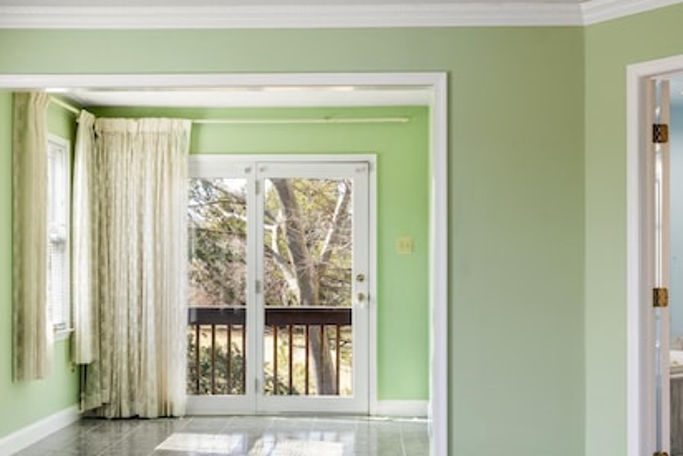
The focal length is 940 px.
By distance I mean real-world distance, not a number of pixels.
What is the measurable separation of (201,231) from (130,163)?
0.77 m

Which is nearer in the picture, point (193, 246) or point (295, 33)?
point (295, 33)

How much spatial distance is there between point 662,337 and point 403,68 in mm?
1822

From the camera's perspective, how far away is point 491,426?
4.64m

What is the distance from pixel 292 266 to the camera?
7539mm

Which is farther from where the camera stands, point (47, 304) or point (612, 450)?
point (47, 304)

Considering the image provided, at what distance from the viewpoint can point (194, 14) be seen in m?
4.74

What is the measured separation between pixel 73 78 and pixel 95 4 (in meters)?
0.39

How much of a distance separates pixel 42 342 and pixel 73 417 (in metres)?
1.30

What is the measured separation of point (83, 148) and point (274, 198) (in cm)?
151

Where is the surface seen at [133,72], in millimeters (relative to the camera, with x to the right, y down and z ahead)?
(-1043, -779, 4772)

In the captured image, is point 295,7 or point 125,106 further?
point 125,106

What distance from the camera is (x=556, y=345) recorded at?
15.3 ft

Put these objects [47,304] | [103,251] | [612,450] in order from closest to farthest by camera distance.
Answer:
[612,450] < [47,304] < [103,251]

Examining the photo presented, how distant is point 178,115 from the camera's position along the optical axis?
7618mm

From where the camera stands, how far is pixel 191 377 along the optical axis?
7587 mm

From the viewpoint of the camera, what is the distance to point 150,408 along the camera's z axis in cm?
727

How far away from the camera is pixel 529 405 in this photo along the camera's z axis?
15.2ft

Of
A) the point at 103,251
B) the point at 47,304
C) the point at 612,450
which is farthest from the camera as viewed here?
the point at 103,251

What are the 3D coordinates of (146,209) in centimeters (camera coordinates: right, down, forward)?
(-153, -14, 739)

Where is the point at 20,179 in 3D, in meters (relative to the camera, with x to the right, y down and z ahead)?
(-2.03, -0.30, 6.00)

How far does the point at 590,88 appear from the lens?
4684 mm

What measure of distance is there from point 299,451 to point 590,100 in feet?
9.48
